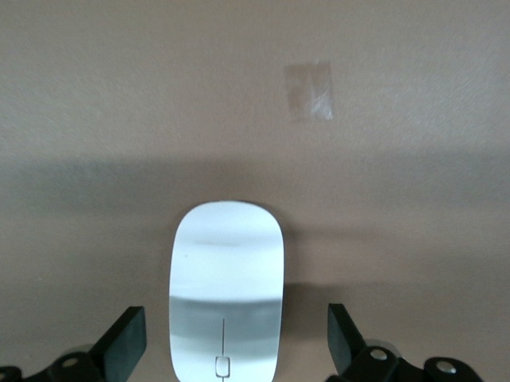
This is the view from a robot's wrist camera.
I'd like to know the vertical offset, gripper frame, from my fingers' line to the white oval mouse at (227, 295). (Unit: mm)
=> Up: 10 mm
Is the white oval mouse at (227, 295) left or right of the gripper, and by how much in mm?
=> Left: 5 mm
